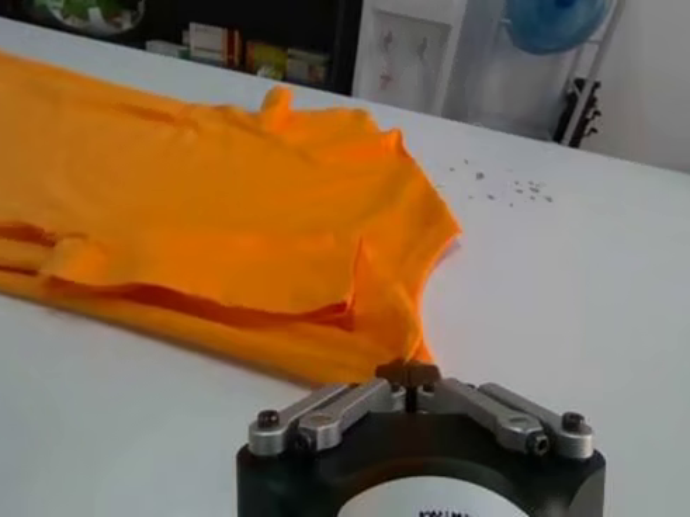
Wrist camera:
The shirt @ (166, 197) and the spot at (538, 135) sit about 176.3cm from each other.
The estimated depth of the spot at (367, 65) from the camera is 145.2cm.
The camera is separated from the spot at (75, 31) by 170.2cm.
